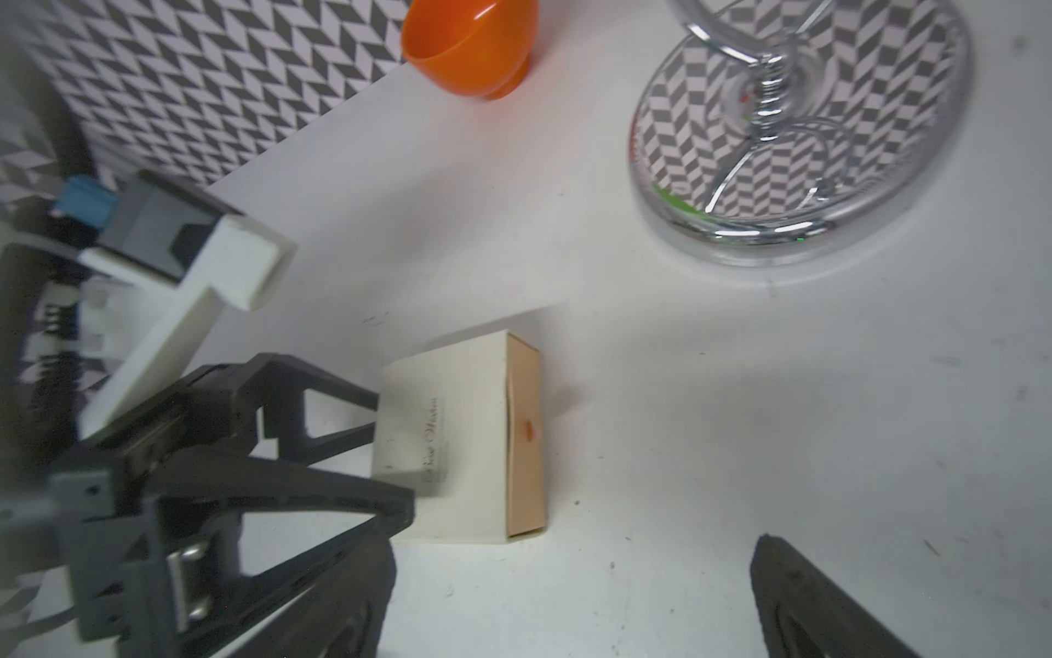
Q: Set the gripper width for the box: how wide is it in cm?
A: 9.1 centimetres.
Q: How far is the box from me, looking through this camera in cm?
A: 17.5 centimetres.
